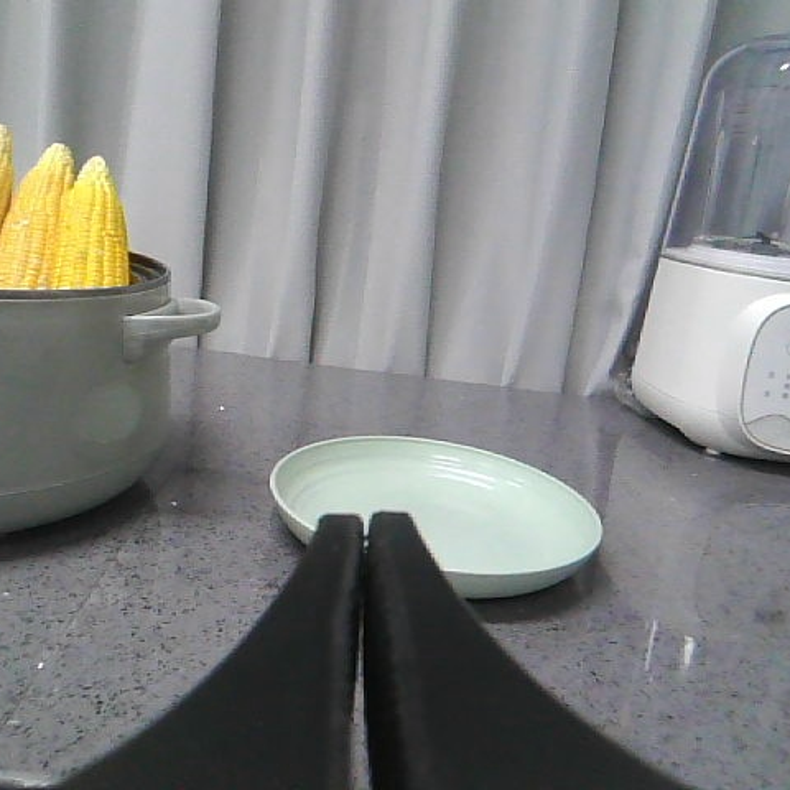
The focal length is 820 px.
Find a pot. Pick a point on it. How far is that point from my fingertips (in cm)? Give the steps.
Where the fingertips would meet: at (369, 575), depth ≈ 12.0 cm
Pot: at (4, 410), depth ≈ 38.7 cm
Ahead = object depth − fingertip depth = 38.7 − 12.0 = 26.7 cm
Right of the fingertips ≈ -17.1 cm
Down from the fingertips ≈ -1.1 cm
Total distance = √(ahead² + right² + down²) = √(26.7² + (-17.1)² + (-1.1)²) = 31.7 cm
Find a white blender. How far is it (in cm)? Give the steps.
Position in the image: (766, 354)
Opposite edges: (763, 40), (763, 456)
Apparent span = 456 − 40 = 416 px
Physical span ≈ 36.1 cm
Depth = focal length × physical span ÷ apparent span = 820 × 36.1 ÷ 416 = 71.2 cm
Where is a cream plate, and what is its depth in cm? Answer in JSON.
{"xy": [509, 530], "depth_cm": 50.1}
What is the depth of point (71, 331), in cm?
40.2
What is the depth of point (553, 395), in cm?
89.6
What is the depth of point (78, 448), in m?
0.42
